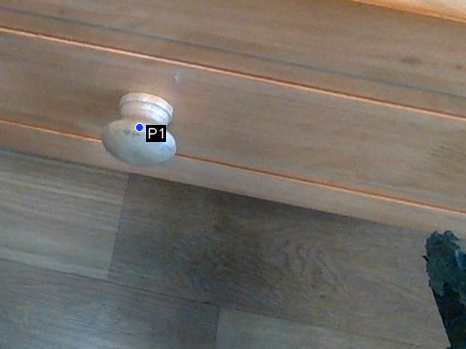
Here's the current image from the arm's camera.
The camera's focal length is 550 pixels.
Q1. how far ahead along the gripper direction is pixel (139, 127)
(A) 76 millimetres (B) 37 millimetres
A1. A

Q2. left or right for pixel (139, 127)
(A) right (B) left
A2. B

